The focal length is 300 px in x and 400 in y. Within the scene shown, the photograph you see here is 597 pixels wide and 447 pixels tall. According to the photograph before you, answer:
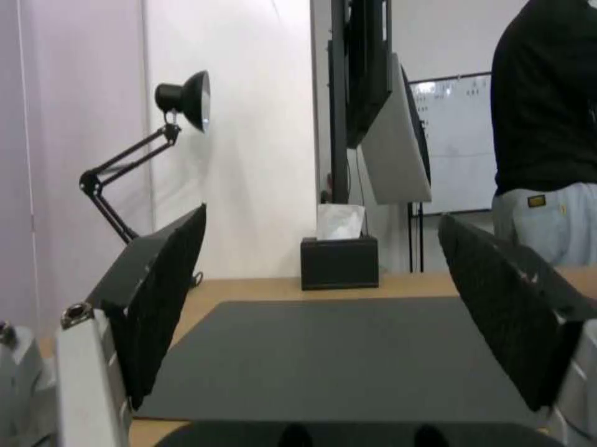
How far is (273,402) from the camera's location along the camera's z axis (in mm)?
358

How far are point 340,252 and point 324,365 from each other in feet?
1.22

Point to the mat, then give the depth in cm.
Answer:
(336, 354), 45.5 cm

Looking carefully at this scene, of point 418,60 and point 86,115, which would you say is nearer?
point 86,115

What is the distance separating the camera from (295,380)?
0.40 meters

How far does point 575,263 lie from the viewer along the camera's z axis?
110.1 cm

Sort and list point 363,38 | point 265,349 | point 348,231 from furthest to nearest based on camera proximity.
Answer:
point 363,38
point 348,231
point 265,349

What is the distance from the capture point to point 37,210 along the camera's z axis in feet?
3.22

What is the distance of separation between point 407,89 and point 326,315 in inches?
59.44

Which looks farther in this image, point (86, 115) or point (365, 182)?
point (365, 182)

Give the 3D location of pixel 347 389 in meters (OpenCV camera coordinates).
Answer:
(0.063, 0.152, 0.372)

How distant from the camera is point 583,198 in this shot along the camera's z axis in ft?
3.54

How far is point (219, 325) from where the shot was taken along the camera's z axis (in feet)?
1.91

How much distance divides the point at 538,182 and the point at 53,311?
1769 mm

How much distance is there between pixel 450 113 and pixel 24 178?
2.90m

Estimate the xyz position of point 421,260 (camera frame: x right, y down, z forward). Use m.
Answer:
(0.915, 0.190, 2.197)

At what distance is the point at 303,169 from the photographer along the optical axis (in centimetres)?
93.7

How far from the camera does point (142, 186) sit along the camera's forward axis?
960 mm
